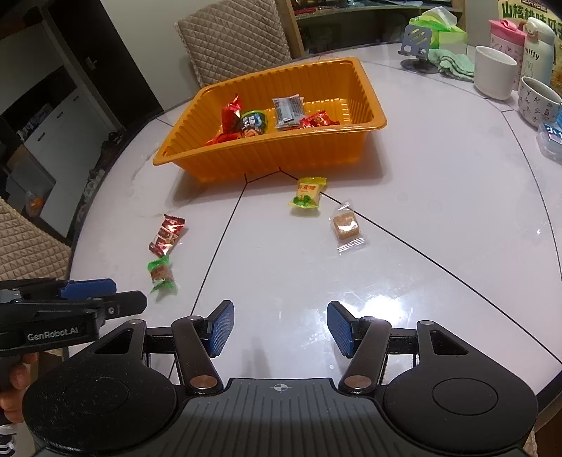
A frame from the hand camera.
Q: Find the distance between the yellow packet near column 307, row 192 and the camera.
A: 27.1 cm.
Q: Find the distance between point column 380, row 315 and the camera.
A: 20.1 cm.
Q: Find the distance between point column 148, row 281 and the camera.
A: 28.5 cm.
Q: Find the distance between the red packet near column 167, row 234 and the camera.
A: 29.5 cm.
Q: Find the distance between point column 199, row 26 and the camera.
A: 79.1 cm.
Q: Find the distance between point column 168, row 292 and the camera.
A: 26.9 cm.
